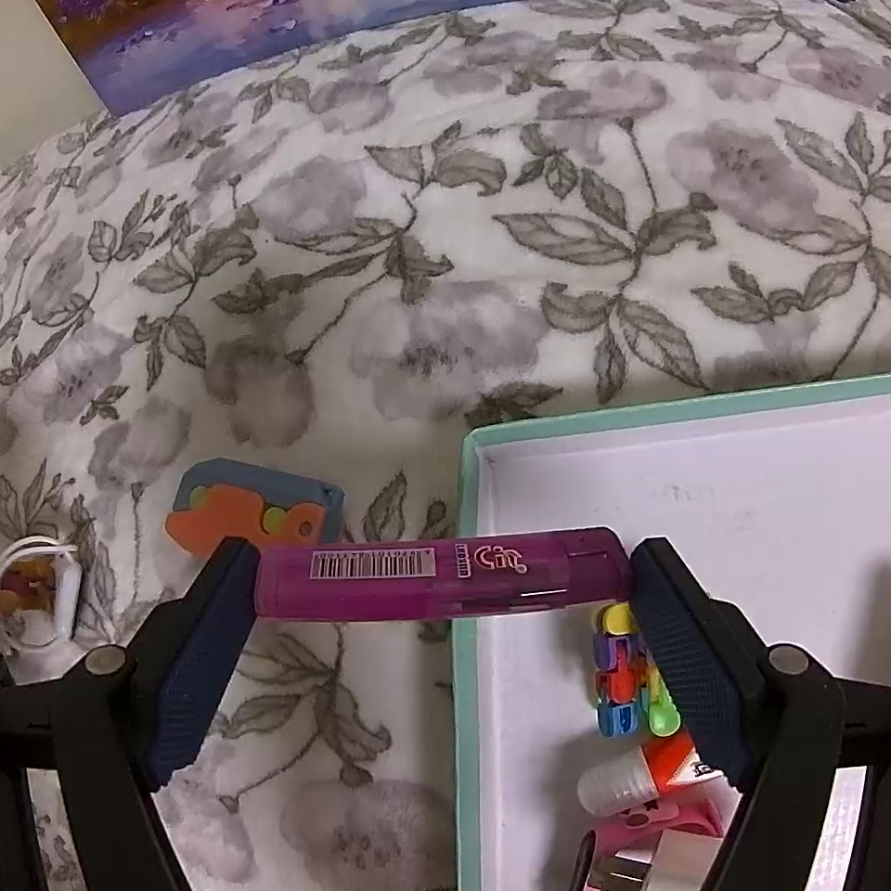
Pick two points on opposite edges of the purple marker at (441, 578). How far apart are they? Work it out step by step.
Physical size: about 1.6 cm
Edge pixels: (440, 540), (444, 619)
Size in the image = sqrt((444 - 440)^2 + (619 - 540)^2) = 79 px
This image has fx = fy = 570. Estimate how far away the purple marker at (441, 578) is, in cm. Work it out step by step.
Depth = focal length * physical size / size in the image = 570 * 1.6 / 79 = 11.5 cm
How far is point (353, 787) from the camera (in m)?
0.17
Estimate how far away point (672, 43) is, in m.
0.26
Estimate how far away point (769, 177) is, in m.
0.21
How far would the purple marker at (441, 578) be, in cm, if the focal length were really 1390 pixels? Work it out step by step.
Depth = focal length * physical size / size in the image = 1390 * 1.6 / 79 = 28.2 cm
